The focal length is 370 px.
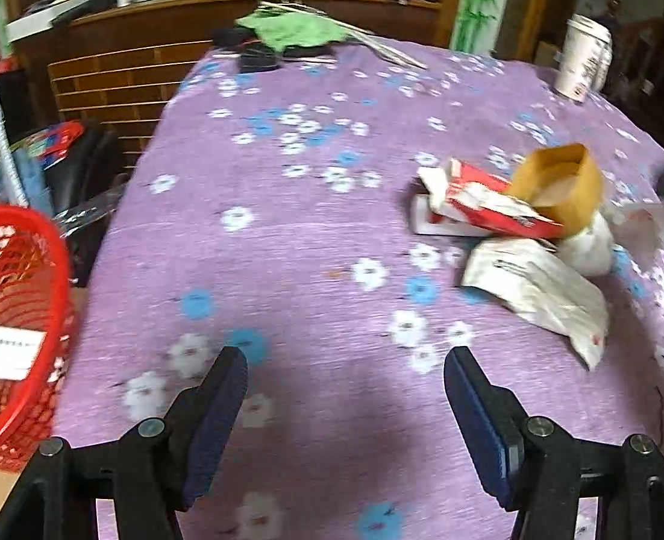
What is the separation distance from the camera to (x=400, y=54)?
0.566m

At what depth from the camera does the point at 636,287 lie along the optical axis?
0.256m

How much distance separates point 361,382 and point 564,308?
0.481ft

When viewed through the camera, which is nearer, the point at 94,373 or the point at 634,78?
the point at 94,373

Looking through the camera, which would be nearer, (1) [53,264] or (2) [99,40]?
(1) [53,264]

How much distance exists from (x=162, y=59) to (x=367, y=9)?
513 mm

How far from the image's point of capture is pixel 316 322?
0.219 m

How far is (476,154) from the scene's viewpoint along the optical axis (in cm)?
37.3

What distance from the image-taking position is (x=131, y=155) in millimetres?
952

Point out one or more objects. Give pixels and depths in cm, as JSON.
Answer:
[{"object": "white cup", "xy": [583, 56], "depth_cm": 50.6}, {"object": "purple flowered cloth", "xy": [288, 216], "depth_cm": 27.9}, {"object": "tan paper cup", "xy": [559, 177], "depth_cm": 22.0}, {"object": "crumpled white wrapper", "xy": [541, 298], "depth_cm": 21.9}, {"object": "red-and-white carton", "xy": [493, 211], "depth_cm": 21.2}]

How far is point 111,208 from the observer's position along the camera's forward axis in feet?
2.194

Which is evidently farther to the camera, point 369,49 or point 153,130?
point 153,130

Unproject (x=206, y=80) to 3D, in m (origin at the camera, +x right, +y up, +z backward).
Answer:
(-0.174, 0.258, -0.440)

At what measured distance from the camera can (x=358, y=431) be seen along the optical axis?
177 mm

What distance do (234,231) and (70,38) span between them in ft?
3.123

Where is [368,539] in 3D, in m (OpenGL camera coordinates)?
(0.016, -0.127, -0.139)

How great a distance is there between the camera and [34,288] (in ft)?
0.762

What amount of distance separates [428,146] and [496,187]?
15.3 cm
